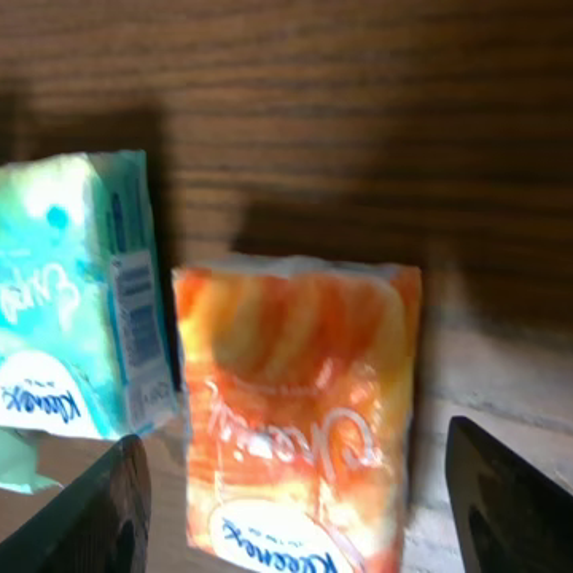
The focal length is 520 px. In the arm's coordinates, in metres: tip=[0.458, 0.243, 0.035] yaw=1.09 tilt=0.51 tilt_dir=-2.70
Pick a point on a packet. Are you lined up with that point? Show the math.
Packet: at (56, 222)
Spot straight below the gripper: (301, 452)
Error right in the image ≈ -0.064 m
Error up in the image ≈ 0.045 m
Image right, in the arm's axes = (cos(yaw), sin(yaw)) = (cos(1.09), sin(1.09)) = (0.462, 0.887)
Image up, in the arm's axes = (-sin(yaw), cos(yaw)) = (-0.887, 0.462)
Move = error right × image right + error up × image up = -0.064 × (0.462, 0.887) + 0.045 × (-0.887, 0.462) = (-0.069, -0.036) m
Goal = tip + move = (0.458, 0.243) + (-0.069, -0.036) = (0.389, 0.207) m
Distance to move = √((-0.069)² + (-0.036)²) = 0.078 m
Lined up (within 0.02 m)? 0.078 ≥ 0.02, so no
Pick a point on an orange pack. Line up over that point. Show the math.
Orange pack: at (296, 325)
Spot straight below the gripper: (301, 452)
Error right in the image ≈ -0.001 m
Error up in the image ≈ 0.026 m
Image right, in the arm's axes = (cos(yaw), sin(yaw)) = (cos(1.09), sin(1.09)) = (0.462, 0.887)
Image up, in the arm's axes = (-sin(yaw), cos(yaw)) = (-0.887, 0.462)
Move = error right × image right + error up × image up = -0.001 × (0.462, 0.887) + 0.026 × (-0.887, 0.462) = (-0.024, 0.011) m
Goal = tip + move = (0.458, 0.243) + (-0.024, 0.011) = (0.434, 0.254) m
Distance to move = √((-0.024)² + 0.011²) = 0.026 m
Lined up already (within 0.02 m)? 0.026 ≥ 0.02, so no
